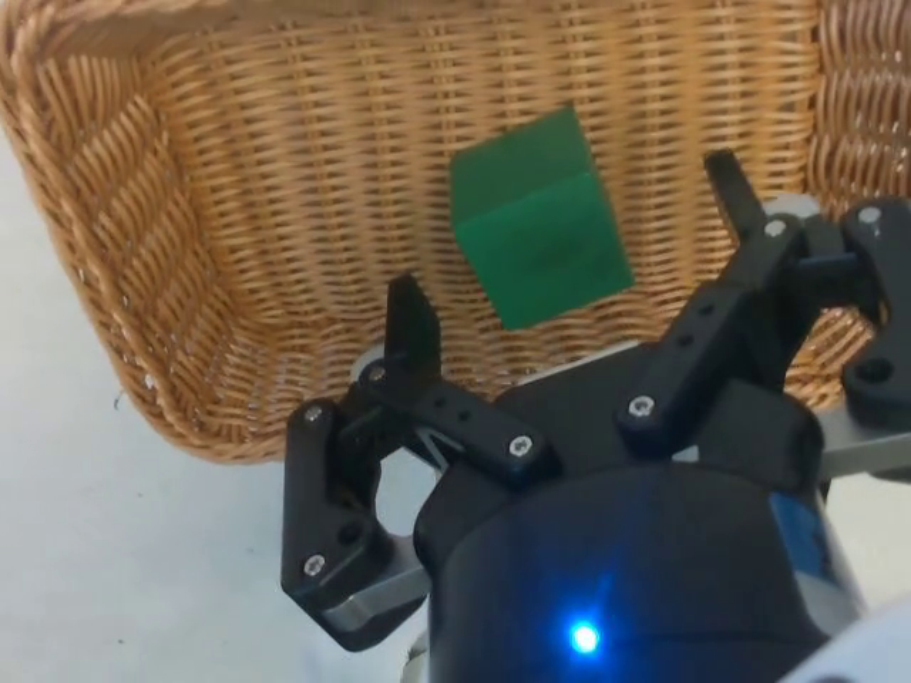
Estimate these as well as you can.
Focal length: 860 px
### How wide is the green cube at 533,216, so I know how far to open the claw? Use a full sentence.
The green cube at 533,216 is roughly 0.051 m across.

### Can you tell how far the green cube at 533,216 is from the camera? Use a full sentence.
The green cube at 533,216 appears at a camera distance of 0.287 m.

